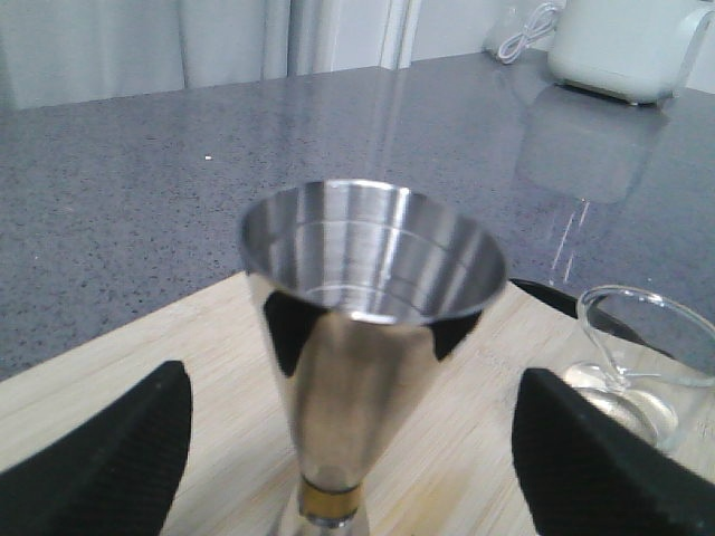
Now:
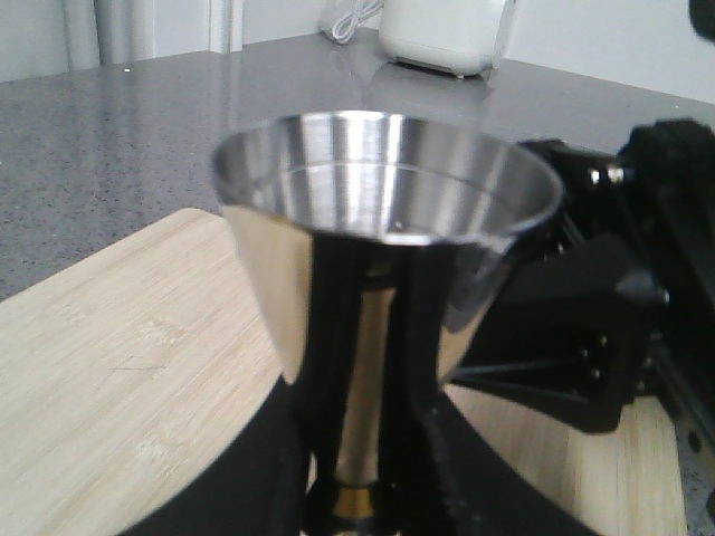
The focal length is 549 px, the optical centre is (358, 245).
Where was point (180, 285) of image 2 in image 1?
hidden
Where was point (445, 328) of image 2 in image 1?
moved
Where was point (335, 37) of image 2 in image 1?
[500, 57]
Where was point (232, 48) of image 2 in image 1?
[401, 65]
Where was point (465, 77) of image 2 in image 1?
[639, 105]
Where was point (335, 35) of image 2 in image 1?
[501, 55]
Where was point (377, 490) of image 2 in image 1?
on the gripper
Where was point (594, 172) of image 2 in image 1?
out of view
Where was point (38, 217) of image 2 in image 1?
[241, 208]
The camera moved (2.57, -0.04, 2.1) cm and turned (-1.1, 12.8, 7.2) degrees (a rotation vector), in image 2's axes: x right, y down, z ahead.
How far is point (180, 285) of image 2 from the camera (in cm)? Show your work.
Same point in image 1: hidden, so can't triangulate
Estimated depth ≈ 26.8 cm
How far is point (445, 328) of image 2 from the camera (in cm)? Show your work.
Same point in image 1: it moved, so can't triangulate
Estimated depth ≈ 6.9 cm
